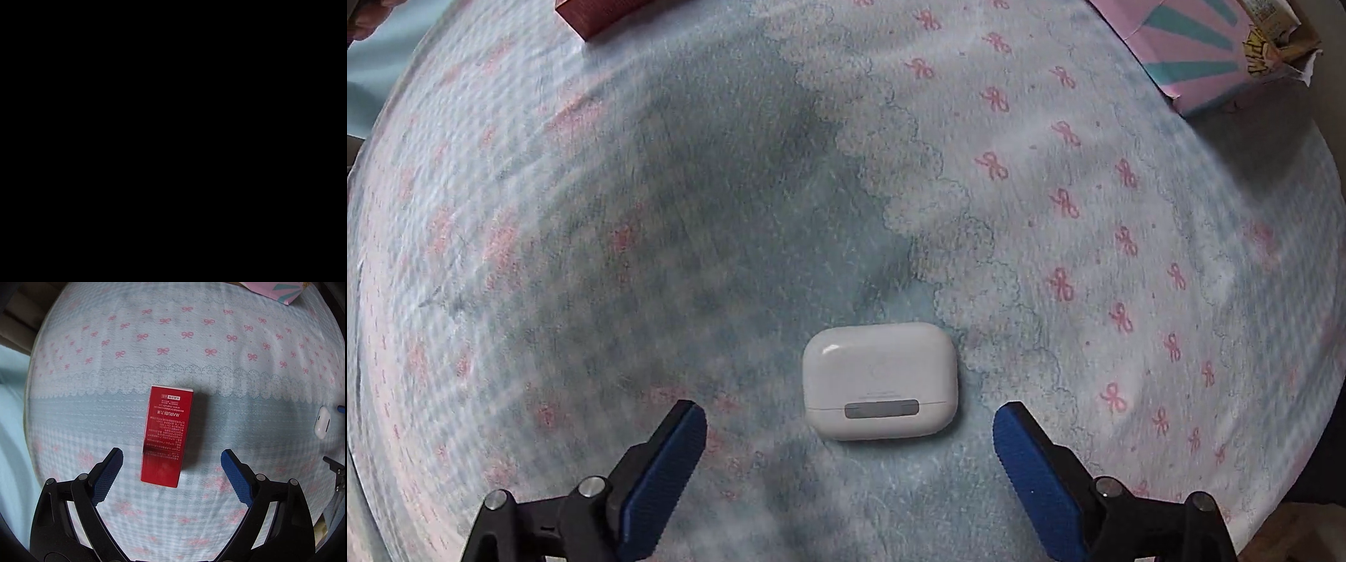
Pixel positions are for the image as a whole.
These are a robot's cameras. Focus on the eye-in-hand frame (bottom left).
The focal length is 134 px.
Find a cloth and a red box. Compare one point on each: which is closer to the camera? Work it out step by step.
Cloth: pixel (194, 346), depth ≈ 14.8 cm
Red box: pixel (167, 436), depth ≈ 11.9 cm
Depths: 11.9 < 14.8
Closer to the camera: red box
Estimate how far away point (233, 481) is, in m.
0.082
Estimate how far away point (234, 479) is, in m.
0.080
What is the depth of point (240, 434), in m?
0.148
